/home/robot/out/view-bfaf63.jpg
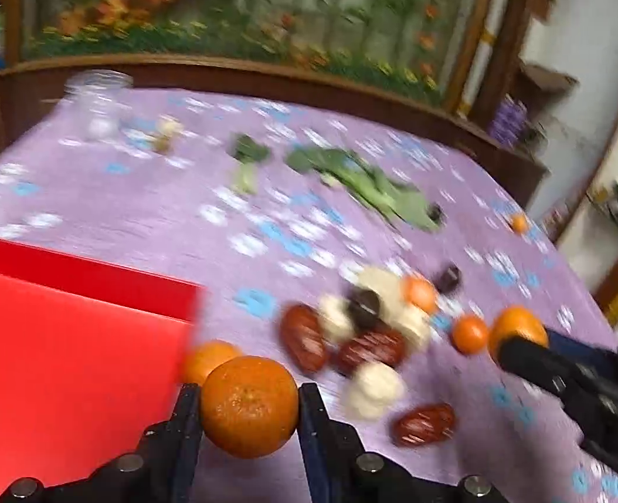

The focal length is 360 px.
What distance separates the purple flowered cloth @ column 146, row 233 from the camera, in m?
0.278 m
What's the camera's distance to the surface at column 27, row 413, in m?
0.131 m
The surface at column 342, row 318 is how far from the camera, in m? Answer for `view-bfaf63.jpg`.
0.240 m
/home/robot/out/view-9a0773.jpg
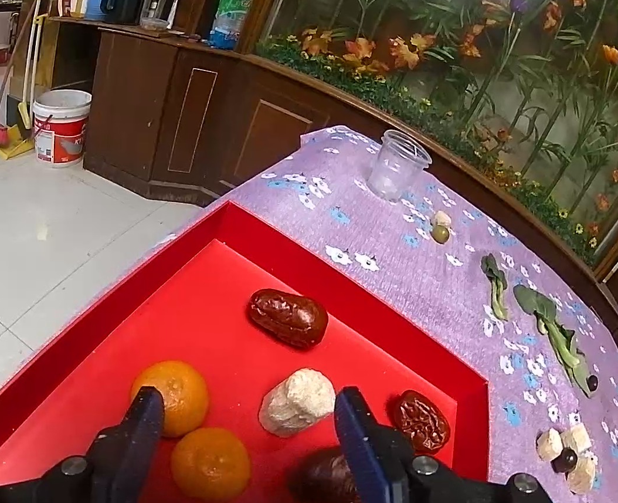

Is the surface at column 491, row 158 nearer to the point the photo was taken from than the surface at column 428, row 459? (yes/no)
no
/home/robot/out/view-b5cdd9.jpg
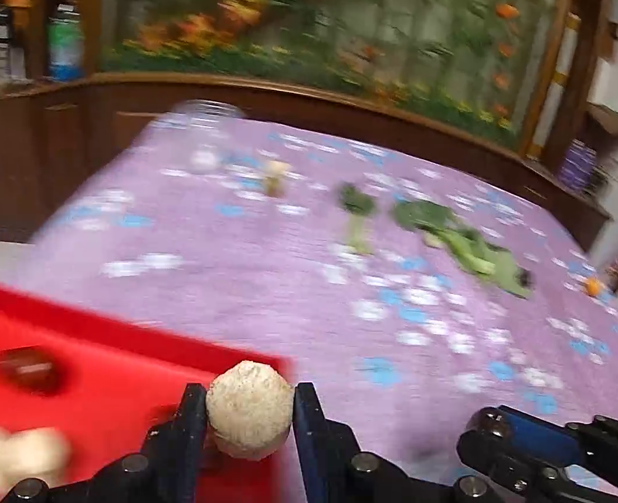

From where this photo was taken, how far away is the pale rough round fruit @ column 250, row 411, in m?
0.104 m
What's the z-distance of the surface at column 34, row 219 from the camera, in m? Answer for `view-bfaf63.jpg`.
0.256 m
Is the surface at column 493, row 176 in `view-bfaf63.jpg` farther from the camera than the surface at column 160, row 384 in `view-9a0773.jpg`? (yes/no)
yes
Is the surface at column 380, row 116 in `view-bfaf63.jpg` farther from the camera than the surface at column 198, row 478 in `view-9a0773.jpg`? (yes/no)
yes
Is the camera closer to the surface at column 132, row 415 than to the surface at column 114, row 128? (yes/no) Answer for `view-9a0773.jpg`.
yes
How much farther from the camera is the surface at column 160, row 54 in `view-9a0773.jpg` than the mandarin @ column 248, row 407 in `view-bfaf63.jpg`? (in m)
1.050 m
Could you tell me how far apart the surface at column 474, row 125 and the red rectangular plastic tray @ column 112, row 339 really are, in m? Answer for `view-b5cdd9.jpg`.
1.528 m
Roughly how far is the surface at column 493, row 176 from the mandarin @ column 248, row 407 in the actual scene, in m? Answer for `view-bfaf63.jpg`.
1.681 m
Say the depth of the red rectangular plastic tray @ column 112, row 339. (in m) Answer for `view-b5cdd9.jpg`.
0.196 m
